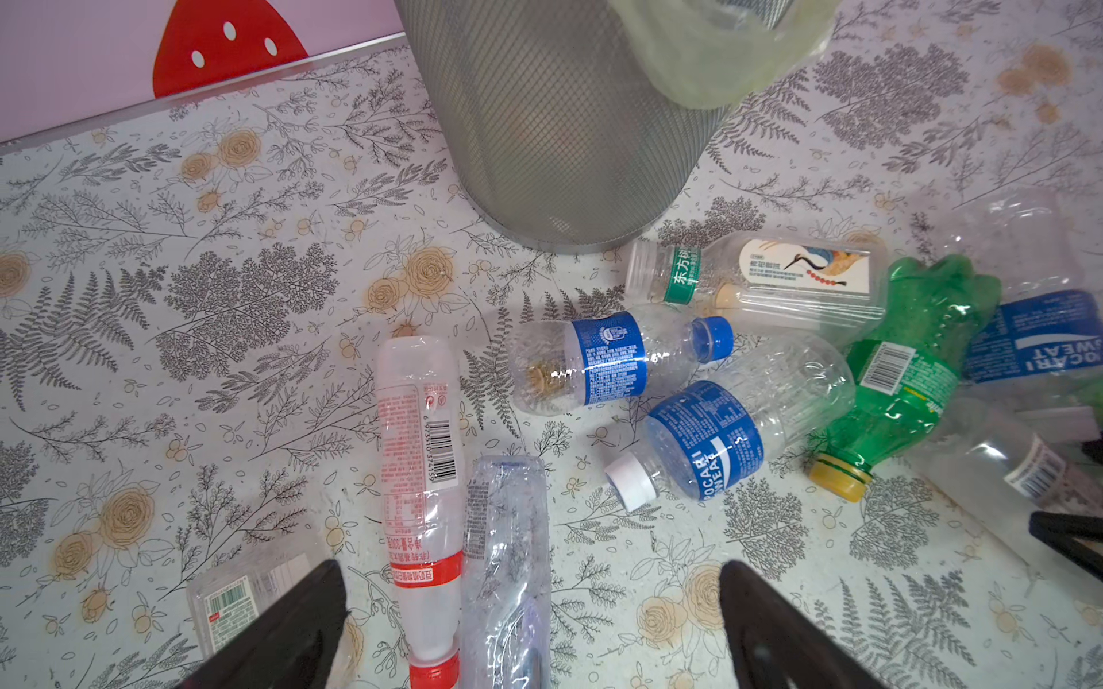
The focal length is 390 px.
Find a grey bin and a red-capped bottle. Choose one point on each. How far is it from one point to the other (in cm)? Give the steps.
Grey bin: pixel (555, 131), depth ≈ 20.4 cm
Red-capped bottle: pixel (418, 477), depth ≈ 23.5 cm
Difference in the image plane ≈ 19.7 cm
Depth difference = 23.5 − 20.4 = 3.1 cm
Total distance = √(difference in the image plane² + depth difference²) = √(19.7² + 3.1²) = 19.9 cm
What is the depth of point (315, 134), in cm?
36.3
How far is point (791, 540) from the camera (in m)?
0.27
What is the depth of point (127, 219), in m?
0.34
